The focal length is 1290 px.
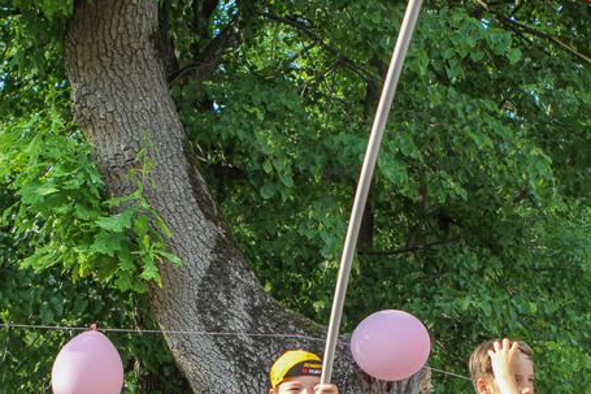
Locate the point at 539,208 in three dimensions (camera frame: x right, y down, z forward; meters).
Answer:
(2.18, 0.11, 11.50)

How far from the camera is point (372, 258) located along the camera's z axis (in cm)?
1171

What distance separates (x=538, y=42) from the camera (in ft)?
39.8

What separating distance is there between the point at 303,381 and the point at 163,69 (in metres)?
4.12

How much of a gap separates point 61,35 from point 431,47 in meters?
2.83

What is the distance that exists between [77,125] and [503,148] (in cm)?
345

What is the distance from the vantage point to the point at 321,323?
453 inches

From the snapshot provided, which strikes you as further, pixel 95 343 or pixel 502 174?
pixel 502 174

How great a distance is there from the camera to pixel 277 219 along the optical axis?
11.0 metres

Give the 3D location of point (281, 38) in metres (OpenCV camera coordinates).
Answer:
(-0.14, -1.53, 12.66)

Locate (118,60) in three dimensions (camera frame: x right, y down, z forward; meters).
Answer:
(-1.26, -0.97, 9.31)

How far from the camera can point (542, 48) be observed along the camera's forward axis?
12.0 metres

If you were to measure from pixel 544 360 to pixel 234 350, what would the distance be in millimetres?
3790

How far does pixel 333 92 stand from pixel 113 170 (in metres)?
3.64

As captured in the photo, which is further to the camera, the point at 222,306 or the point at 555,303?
the point at 555,303

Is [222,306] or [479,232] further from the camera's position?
[479,232]

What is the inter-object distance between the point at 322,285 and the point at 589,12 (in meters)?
3.54

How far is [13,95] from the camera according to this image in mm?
11346

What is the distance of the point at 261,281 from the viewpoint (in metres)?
11.3

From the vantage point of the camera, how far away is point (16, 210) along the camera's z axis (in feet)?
32.8

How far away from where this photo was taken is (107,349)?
824 centimetres
